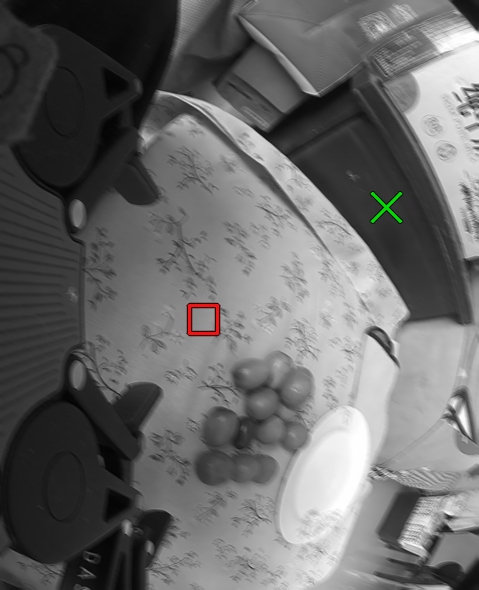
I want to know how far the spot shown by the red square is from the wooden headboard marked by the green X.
29.4 cm
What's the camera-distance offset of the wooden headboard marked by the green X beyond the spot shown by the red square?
8.5 cm
